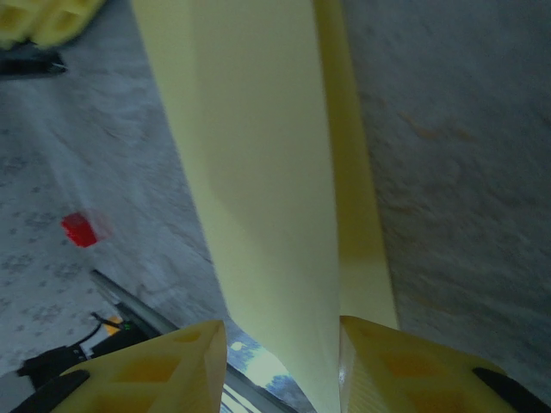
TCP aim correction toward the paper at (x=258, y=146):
left by 7 mm, up by 42 mm
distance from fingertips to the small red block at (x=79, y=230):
417 mm
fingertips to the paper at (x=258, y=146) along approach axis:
42 mm
